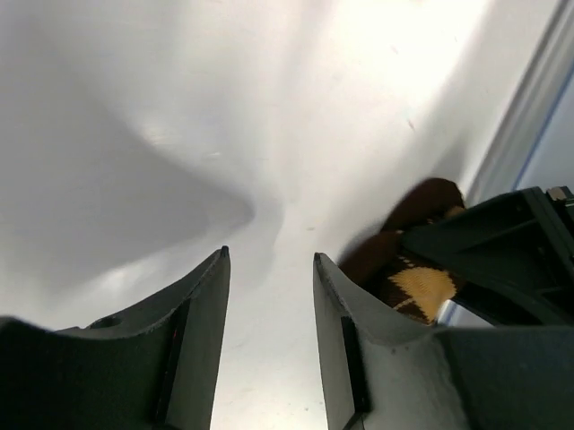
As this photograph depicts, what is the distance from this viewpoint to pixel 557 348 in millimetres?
33

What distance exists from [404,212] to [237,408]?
0.174m

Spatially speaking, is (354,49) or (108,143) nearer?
(108,143)

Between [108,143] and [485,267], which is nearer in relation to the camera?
[108,143]

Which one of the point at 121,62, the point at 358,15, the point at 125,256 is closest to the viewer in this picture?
the point at 121,62

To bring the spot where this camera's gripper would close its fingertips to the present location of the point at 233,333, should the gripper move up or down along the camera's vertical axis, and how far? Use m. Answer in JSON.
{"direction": "down", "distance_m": 0.048}

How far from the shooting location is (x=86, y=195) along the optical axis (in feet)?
0.415

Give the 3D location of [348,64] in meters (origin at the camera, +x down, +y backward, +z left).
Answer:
(-0.076, -0.175, -0.031)

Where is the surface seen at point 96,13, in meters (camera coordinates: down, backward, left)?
(-0.064, -0.109, 0.059)

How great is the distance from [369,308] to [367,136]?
0.136 metres

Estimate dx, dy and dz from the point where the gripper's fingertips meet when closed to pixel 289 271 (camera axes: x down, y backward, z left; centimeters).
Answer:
(1.4, -5.6, -0.8)

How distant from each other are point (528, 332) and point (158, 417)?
72 mm

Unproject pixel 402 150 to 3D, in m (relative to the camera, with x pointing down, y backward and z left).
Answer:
(-0.044, -0.227, -0.076)

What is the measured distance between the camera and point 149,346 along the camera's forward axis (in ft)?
0.204

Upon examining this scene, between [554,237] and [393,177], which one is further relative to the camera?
[393,177]

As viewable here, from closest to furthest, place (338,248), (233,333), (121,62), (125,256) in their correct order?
1. (121,62)
2. (125,256)
3. (233,333)
4. (338,248)

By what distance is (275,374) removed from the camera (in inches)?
9.28

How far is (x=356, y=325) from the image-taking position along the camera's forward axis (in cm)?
7.4

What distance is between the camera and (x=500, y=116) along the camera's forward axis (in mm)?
291

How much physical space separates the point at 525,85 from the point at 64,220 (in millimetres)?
349

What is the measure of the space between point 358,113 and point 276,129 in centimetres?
5.4

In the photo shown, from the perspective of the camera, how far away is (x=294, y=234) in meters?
0.197

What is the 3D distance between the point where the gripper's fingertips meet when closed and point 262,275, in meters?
0.047

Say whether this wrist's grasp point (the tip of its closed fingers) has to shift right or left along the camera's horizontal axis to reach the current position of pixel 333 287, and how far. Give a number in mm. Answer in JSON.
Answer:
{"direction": "right", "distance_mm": 20}

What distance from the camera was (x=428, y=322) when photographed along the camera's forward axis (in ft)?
0.714

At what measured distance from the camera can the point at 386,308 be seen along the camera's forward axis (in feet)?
0.291

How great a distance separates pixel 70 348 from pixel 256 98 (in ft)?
0.422
